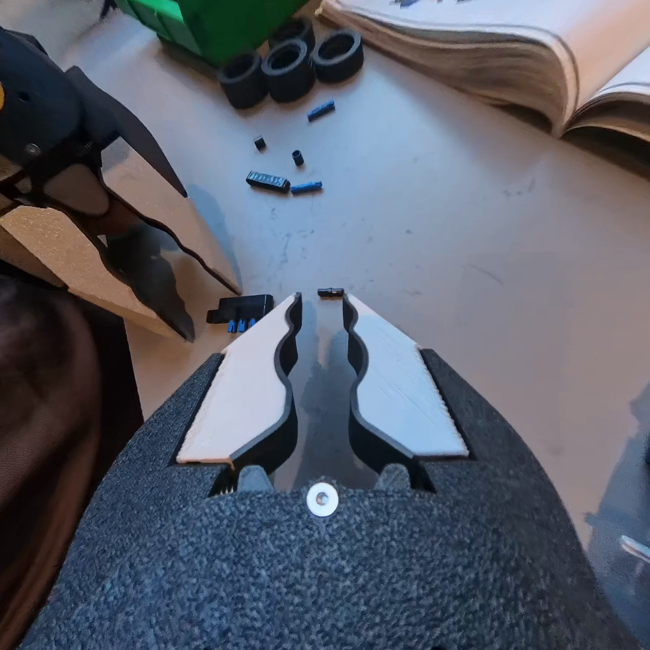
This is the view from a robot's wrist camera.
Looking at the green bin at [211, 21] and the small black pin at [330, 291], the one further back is the green bin.
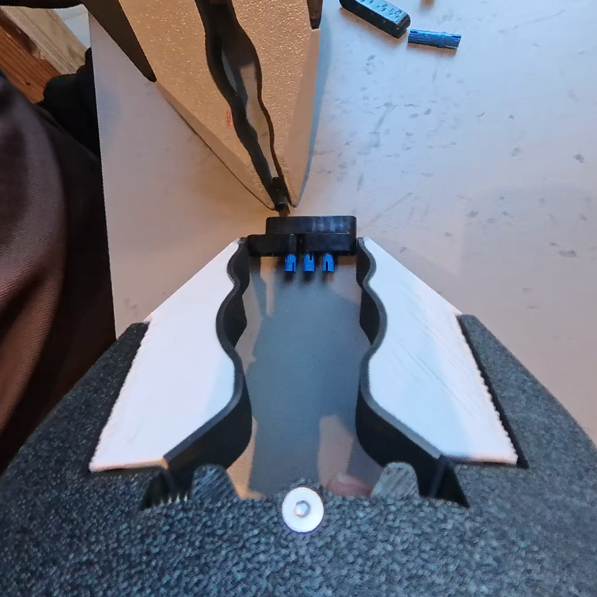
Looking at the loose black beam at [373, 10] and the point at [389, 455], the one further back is the loose black beam at [373, 10].
